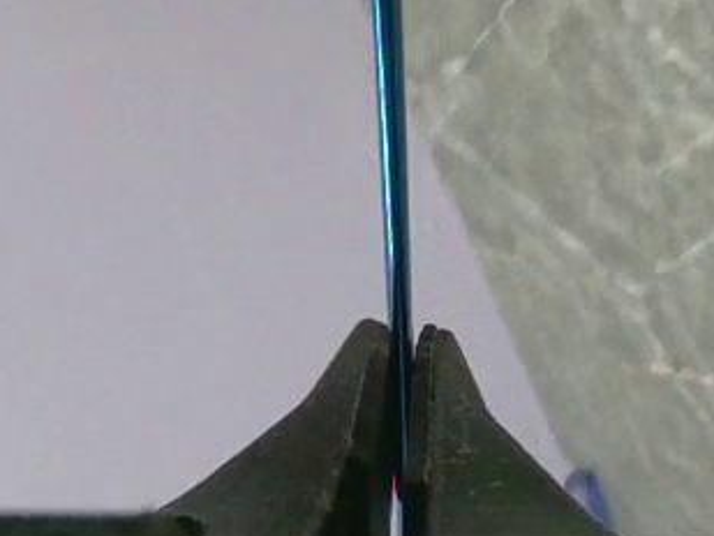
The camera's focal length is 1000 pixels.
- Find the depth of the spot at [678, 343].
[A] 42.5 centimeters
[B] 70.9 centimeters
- A
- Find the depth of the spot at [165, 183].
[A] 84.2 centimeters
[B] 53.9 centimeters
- B
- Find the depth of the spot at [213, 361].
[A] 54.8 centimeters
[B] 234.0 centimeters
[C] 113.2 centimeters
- A
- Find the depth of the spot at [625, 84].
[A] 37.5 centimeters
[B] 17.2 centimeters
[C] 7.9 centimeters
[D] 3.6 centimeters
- A
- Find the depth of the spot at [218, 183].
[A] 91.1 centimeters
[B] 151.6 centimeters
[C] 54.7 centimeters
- C
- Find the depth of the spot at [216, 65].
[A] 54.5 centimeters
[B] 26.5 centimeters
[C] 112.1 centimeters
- A
